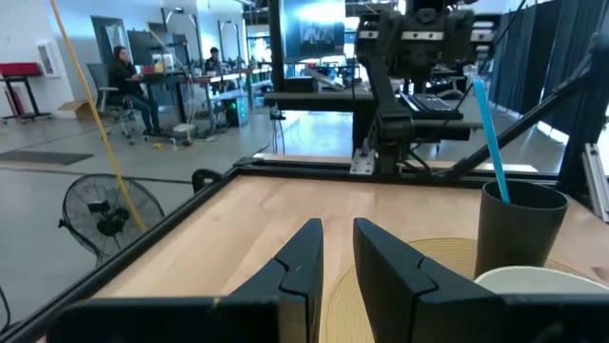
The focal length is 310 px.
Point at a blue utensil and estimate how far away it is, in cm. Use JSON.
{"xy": [496, 152], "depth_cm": 28.8}
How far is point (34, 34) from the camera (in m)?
4.740
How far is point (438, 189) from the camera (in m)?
0.657
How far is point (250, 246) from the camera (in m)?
0.487
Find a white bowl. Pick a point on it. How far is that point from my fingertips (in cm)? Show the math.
Where the fingertips would meet: pixel (335, 228), depth ≈ 11.0 cm
White bowl: pixel (508, 280), depth ≈ 30.2 cm
Forward = object depth - fingertip depth = 30.2 - 11.0 = 19.2 cm
Right of the fingertips ≈ 18.9 cm
Down from the fingertips ≈ 8.6 cm
Distance = √(forward² + right² + down²) = √(19.2² + 18.9² + 8.6²) = 28.3 cm
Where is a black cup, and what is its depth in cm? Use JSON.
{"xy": [519, 224], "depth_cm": 30.7}
